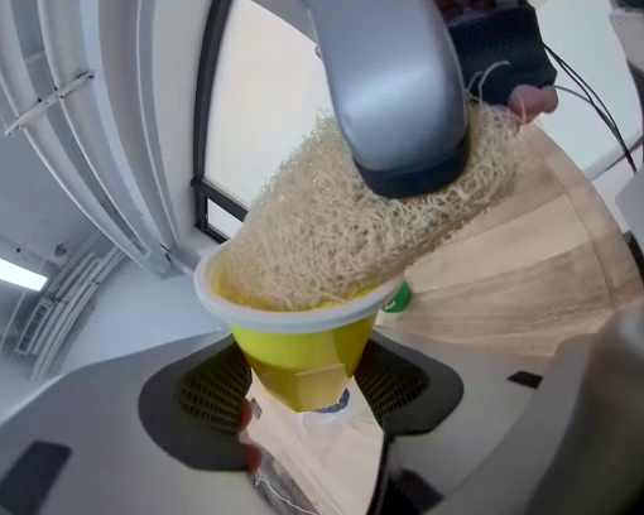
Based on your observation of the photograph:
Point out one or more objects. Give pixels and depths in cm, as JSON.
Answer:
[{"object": "yellow cup", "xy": [299, 351], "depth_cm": 5.8}]

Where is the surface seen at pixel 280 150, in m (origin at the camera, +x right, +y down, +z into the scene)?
(-0.230, -0.616, 0.983)

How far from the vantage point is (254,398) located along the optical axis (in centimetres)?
51.5

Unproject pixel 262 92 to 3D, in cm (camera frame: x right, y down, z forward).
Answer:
(-28.0, -80.8, 70.8)

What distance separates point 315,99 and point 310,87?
0.06 metres

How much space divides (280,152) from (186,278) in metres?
2.76

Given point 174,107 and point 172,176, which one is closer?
point 174,107

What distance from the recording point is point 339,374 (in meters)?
0.07

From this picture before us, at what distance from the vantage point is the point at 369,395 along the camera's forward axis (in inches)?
3.25

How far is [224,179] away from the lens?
1.34m

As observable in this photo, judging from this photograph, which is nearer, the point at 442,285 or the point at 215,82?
the point at 442,285

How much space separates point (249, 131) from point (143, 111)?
0.60m

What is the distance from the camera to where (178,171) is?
1.07m

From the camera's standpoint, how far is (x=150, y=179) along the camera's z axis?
1.09m

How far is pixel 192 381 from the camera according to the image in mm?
50

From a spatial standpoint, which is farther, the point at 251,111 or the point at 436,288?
the point at 251,111

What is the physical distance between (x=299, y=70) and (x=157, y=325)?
136.63 inches

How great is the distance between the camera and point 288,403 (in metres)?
0.09
